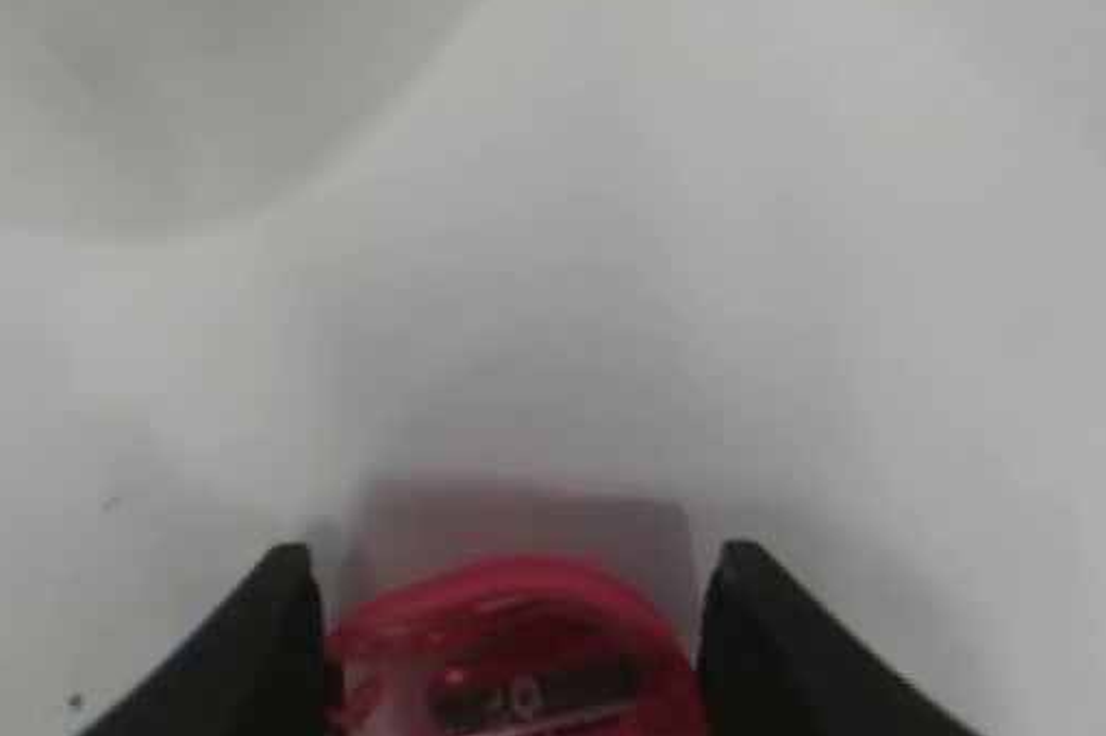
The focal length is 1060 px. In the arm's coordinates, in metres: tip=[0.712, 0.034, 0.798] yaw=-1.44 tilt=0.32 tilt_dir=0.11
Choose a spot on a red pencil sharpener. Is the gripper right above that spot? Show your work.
Red pencil sharpener: pixel (526, 721)
Spot straight below the gripper: (509, 575)
Gap right in the picture: about 0.002 m
Gap up in the picture: about -0.009 m
Picture right, in the arm's axes = (cos(yaw), sin(yaw)) = (cos(-1.44), sin(-1.44)) = (0.130, -0.991)
Picture up, in the arm's axes = (-sin(yaw), cos(yaw)) = (0.991, 0.130)
Move = gap right * picture right + gap up * picture up = 0.002 * (0.130, -0.991) + (-0.009) * (0.991, 0.130) = (-0.009, -0.003) m
Goal = tip + move = (0.712, 0.034) + (-0.009, -0.003) = (0.703, 0.031) m
Length of the move = sqrt((-0.009)^2 + (-0.003)^2) = 0.009 m
Lined up (within 0.02 m)? 0.009 < 0.02, so yes
